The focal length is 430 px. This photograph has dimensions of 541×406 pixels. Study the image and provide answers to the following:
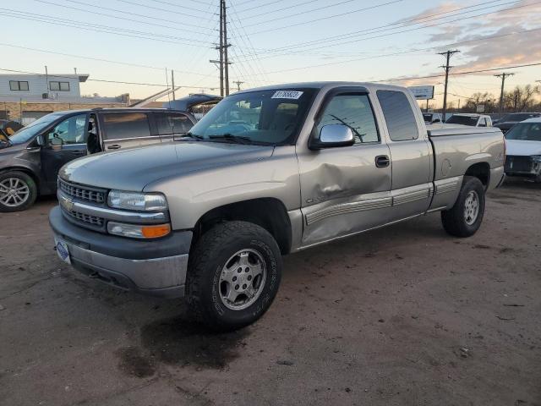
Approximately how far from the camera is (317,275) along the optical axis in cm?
450

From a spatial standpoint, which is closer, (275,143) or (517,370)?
(517,370)

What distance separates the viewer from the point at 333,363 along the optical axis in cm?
291

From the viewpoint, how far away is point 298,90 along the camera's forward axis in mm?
4047

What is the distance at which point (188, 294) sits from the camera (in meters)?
3.06

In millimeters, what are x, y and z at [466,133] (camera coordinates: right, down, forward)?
(2510, -894, 5562)

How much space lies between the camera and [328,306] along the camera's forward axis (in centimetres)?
378

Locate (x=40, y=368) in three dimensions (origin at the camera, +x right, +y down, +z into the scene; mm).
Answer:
(-1516, 1087, 2854)

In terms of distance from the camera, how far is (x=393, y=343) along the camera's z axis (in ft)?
10.4

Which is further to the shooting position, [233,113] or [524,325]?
[233,113]

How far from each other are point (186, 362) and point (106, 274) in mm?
804

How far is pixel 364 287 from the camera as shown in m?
4.20

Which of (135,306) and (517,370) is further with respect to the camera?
(135,306)

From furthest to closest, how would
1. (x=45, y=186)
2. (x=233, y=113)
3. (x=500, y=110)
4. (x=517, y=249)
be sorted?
(x=500, y=110) > (x=45, y=186) > (x=517, y=249) > (x=233, y=113)

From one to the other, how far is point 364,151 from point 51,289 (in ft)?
10.7

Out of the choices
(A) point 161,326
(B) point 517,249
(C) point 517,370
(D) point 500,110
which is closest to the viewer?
(C) point 517,370

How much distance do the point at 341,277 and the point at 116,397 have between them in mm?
2528

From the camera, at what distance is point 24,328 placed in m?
3.38

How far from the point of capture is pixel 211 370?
2.82m

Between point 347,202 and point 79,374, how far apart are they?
2.57 m

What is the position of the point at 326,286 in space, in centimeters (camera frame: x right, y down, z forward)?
(55, 81, 423)

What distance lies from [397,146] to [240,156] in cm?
195

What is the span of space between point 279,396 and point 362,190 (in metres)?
2.18
